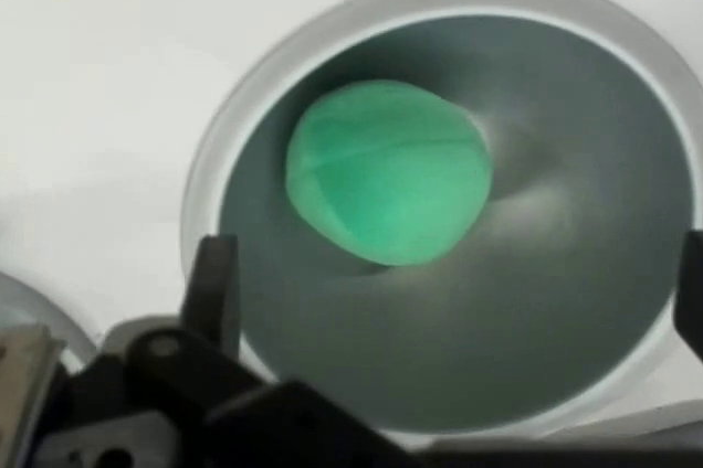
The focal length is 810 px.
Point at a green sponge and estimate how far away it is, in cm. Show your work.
Position in the image: (388, 155)
Edge pixels: (298, 126), (478, 216)
Apparent size = sqrt((478 - 298)^2 + (216 - 126)^2) = 201 px
Real size ≈ 6.3 cm
Depth = focal length * real size / apparent size = 810 * 6.3 / 201 = 25.4 cm
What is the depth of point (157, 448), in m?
0.112
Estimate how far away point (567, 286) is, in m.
0.263
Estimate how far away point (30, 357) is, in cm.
10.9
